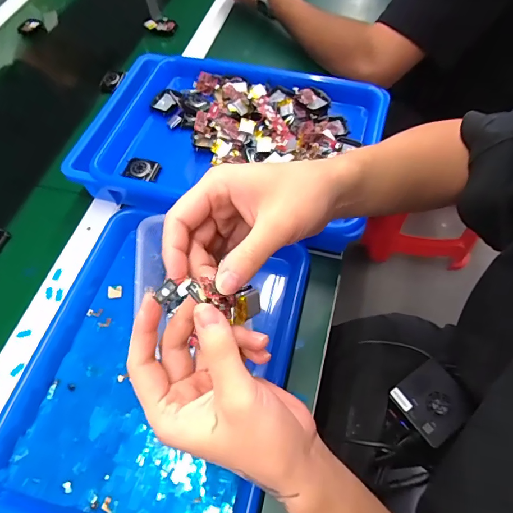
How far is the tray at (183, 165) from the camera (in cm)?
53.5
